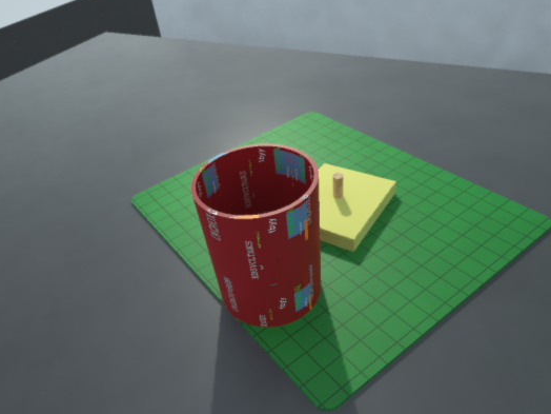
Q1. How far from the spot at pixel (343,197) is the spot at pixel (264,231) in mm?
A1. 156 mm.

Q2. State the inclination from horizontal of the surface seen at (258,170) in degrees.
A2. 89°.

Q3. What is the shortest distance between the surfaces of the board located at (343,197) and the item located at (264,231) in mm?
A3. 24 mm.

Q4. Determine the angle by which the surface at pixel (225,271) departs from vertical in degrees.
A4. 1°.

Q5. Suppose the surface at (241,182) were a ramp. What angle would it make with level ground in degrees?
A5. 89°.

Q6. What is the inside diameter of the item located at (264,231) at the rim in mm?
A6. 73 mm.

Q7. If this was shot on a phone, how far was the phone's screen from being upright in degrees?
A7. 38°.

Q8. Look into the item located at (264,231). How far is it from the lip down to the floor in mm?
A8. 95 mm.

